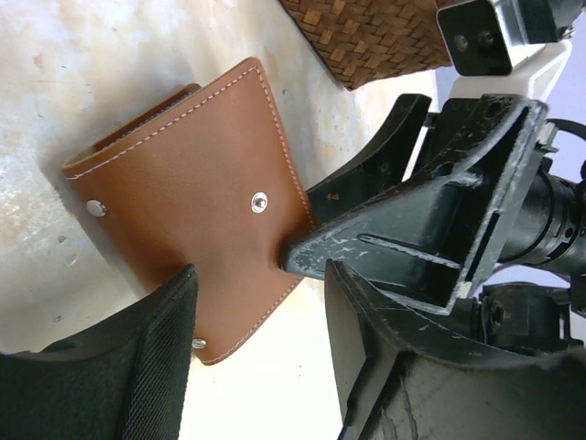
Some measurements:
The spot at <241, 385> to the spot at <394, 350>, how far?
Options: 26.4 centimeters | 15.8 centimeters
15.8 centimeters
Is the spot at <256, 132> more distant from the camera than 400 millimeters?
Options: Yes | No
No
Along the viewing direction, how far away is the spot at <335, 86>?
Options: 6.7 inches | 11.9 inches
11.9 inches
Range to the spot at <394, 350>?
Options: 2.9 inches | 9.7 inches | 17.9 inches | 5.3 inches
2.9 inches
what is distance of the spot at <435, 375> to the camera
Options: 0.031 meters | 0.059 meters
0.059 meters
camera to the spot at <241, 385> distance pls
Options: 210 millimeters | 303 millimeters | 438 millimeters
210 millimeters
